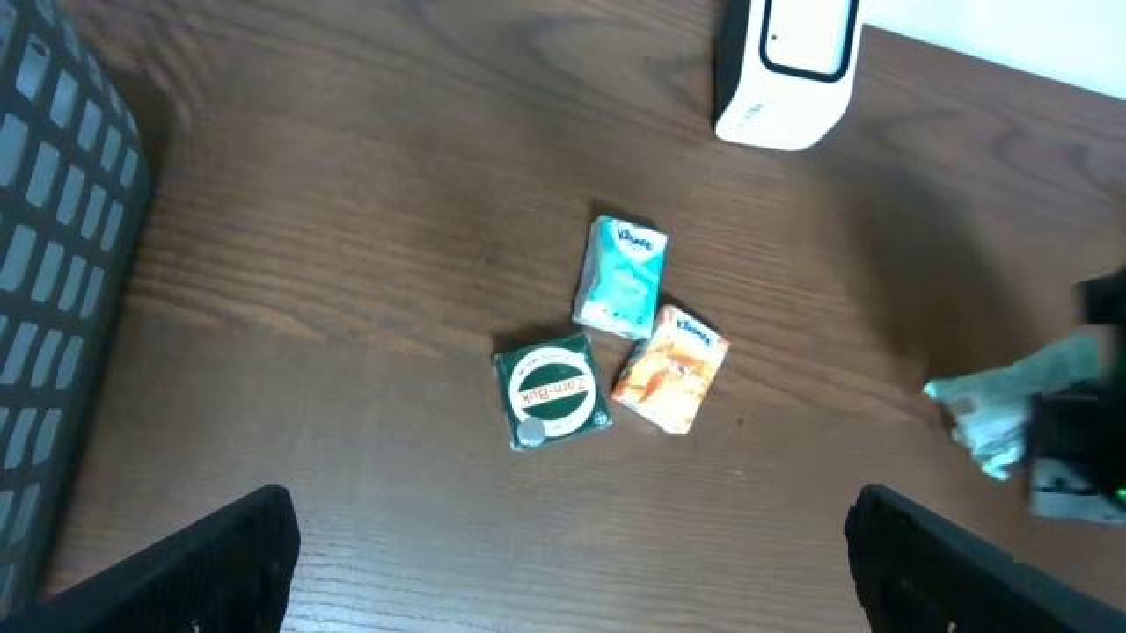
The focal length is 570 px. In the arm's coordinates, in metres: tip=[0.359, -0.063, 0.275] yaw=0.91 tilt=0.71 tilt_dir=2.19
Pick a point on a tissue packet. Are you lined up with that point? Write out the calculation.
Tissue packet: pixel (620, 283)
Going straight down, the gripper lands at: (456, 463)
Gap right in the picture ≈ 0.097 m
Gap up in the picture ≈ 0.116 m
Picture right, in the arm's axes = (cos(yaw), sin(yaw)) = (cos(0.91), sin(0.91)) = (0.614, 0.790)
Picture up, in the arm's axes = (-sin(yaw), cos(yaw)) = (-0.790, 0.614)
Move = gap right × picture right + gap up × picture up = 0.097 × (0.614, 0.790) + 0.116 × (-0.790, 0.614) = (-0.032, 0.148) m
Goal = tip + move = (0.359, -0.063) + (-0.032, 0.148) = (0.327, 0.085) m
Distance to move = √((-0.032)² + 0.148²) = 0.151 m
Lined up (within 0.02 m)? 0.151 ≥ 0.02, so no
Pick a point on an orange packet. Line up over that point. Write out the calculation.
Orange packet: pixel (671, 370)
Going straight down, the gripper lands at: (456, 463)
Gap right in the picture ≈ 0.132 m
Gap up in the picture ≈ 0.061 m
Picture right, in the arm's axes = (cos(yaw), sin(yaw)) = (cos(0.91), sin(0.91)) = (0.614, 0.790)
Picture up, in the arm's axes = (-sin(yaw), cos(yaw)) = (-0.790, 0.614)
Move = gap right × picture right + gap up × picture up = 0.132 × (0.614, 0.790) + 0.061 × (-0.790, 0.614) = (0.033, 0.142) m
Goal = tip + move = (0.359, -0.063) + (0.033, 0.142) = (0.392, 0.079) m
Distance to move = √(0.033² + 0.142²) = 0.146 m
Lined up before the move (within 0.02 m)? 0.146 ≥ 0.02, so no
